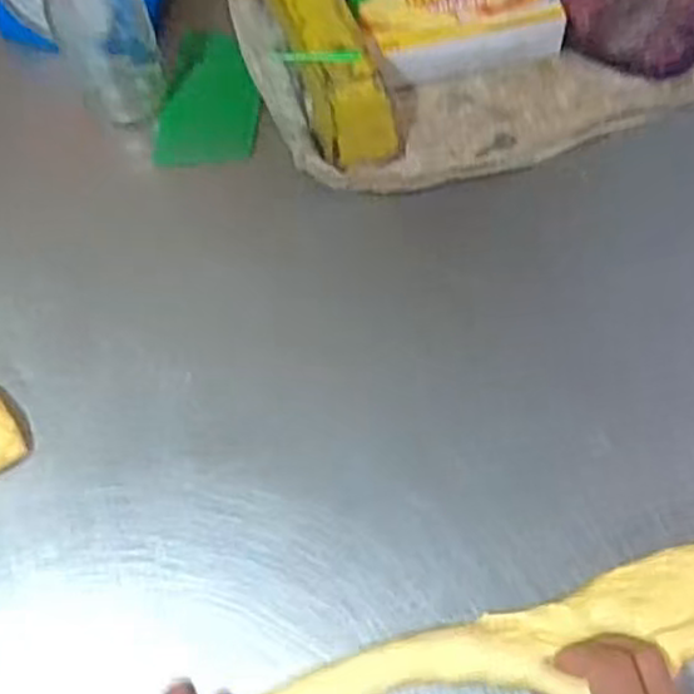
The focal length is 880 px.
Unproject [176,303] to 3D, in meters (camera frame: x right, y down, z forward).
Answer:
(-0.122, -0.031, 0.645)

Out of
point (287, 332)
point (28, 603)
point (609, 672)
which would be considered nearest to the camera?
point (609, 672)

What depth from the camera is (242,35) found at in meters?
0.707

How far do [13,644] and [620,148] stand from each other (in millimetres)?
538

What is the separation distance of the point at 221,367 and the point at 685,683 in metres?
0.359

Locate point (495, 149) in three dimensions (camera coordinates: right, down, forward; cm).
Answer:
(11.4, -15.1, 67.0)

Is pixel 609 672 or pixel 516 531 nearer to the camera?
pixel 609 672

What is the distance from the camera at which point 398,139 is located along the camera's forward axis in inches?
26.61

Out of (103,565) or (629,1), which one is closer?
(103,565)

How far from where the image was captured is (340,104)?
0.615m

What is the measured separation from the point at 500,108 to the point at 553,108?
0.041 metres

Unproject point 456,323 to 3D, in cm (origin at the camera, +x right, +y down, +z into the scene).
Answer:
(7.7, -1.6, 61.9)

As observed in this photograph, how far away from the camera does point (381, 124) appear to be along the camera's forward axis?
634 mm

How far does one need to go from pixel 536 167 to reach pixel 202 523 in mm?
354

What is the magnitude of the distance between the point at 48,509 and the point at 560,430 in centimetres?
33.5

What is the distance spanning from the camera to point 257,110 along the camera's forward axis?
69.3 centimetres

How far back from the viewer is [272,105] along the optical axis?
2.198 feet

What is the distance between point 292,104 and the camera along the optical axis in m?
0.675

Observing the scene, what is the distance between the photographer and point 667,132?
2.202ft

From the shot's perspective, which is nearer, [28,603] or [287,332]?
[28,603]

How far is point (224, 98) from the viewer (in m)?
0.700

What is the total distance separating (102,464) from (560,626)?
1.007ft

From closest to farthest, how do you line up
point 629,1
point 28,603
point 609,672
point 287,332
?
1. point 609,672
2. point 28,603
3. point 287,332
4. point 629,1
